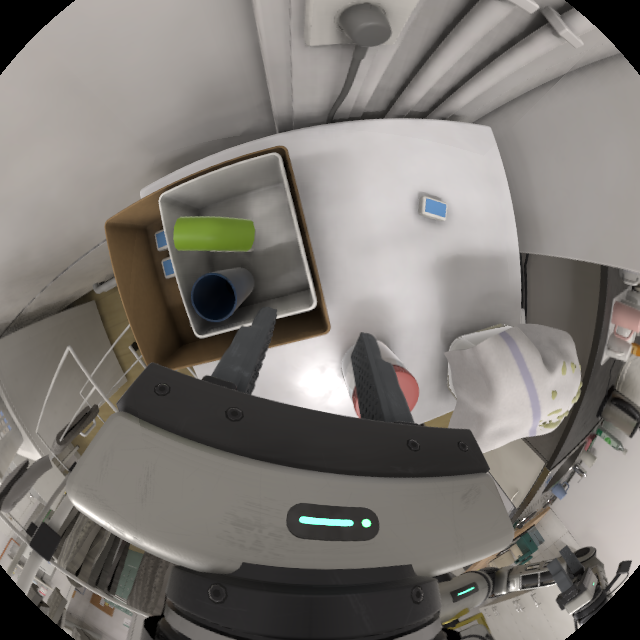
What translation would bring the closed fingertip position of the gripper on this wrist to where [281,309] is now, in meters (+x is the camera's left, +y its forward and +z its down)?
(0.035, 0.085, -0.019)

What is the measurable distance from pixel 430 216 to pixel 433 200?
0.077ft

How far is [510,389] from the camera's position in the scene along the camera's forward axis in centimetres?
21.0

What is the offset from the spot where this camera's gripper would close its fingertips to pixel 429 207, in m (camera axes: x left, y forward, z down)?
(-0.151, 0.130, -0.161)

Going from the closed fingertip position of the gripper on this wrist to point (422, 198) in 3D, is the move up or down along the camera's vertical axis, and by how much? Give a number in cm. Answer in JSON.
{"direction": "up", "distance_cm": 17.4}

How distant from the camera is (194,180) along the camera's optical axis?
0.176 m

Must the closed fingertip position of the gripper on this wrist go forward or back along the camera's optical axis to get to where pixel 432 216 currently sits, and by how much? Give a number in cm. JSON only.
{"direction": "forward", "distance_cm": 13.6}

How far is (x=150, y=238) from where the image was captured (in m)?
0.274

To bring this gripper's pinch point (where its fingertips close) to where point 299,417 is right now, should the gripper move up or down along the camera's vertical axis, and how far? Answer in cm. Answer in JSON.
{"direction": "down", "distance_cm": 1.7}

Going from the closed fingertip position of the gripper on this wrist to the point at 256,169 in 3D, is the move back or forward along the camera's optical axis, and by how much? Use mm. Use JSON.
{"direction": "forward", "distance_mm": 49}

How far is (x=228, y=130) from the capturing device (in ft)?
0.916

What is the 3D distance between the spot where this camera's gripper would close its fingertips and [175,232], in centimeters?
13.1

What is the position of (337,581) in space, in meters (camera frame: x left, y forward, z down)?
(-0.003, 0.022, 0.041)

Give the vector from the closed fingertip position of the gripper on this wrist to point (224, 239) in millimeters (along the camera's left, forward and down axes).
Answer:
(70, 16, -70)

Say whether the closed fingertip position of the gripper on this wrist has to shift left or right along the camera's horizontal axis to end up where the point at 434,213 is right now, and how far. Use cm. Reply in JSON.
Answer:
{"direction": "right", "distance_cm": 15.9}

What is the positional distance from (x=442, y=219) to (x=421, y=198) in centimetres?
4.2

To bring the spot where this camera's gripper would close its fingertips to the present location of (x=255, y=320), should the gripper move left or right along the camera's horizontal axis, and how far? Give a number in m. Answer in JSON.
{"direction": "left", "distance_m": 0.032}

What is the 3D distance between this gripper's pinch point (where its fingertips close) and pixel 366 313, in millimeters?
195

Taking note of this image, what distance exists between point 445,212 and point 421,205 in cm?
3.8

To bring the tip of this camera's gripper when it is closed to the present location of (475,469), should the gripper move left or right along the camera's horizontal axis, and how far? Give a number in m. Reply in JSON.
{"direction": "right", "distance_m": 0.051}
